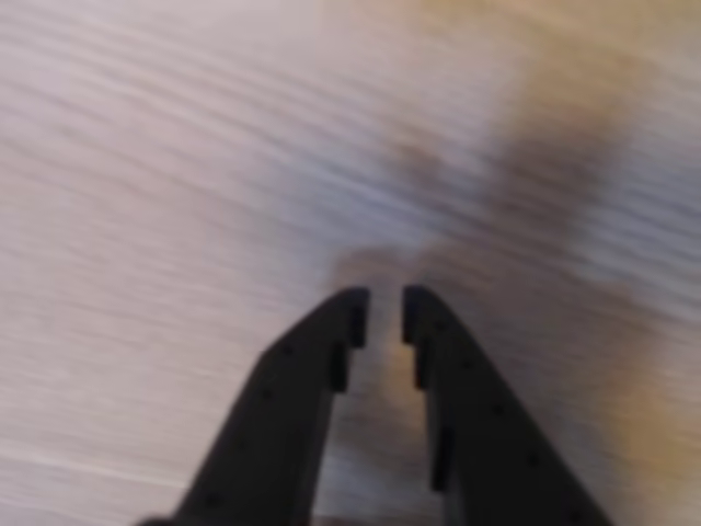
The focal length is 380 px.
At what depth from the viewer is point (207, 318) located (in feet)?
0.40

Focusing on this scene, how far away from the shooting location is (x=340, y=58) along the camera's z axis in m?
0.10

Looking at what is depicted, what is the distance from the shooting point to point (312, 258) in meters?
0.12

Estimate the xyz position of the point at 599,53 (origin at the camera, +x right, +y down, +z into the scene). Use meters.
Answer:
(0.066, -0.057, 0.100)

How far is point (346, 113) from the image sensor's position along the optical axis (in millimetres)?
102

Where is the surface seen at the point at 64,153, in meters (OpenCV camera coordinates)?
(-0.078, -0.031, 0.104)

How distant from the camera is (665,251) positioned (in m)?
0.12

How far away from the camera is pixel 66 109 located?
3.97 inches

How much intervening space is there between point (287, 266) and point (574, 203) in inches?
3.43

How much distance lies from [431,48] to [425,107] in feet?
0.05

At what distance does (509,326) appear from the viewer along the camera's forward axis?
124mm

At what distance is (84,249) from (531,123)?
0.434 ft

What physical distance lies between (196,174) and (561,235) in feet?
0.35

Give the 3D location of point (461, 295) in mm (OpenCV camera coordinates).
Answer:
(36, 9, 121)

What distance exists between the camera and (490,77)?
0.326 ft

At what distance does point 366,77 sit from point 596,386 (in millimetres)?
125

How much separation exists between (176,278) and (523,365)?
0.12 meters

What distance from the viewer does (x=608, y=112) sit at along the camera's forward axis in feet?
0.34
